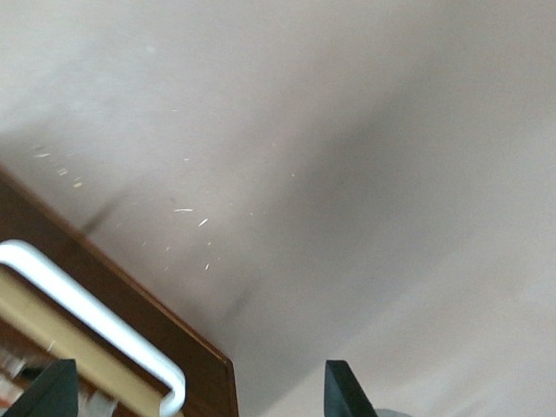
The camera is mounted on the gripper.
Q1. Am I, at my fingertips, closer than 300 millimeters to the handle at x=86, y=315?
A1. Yep.

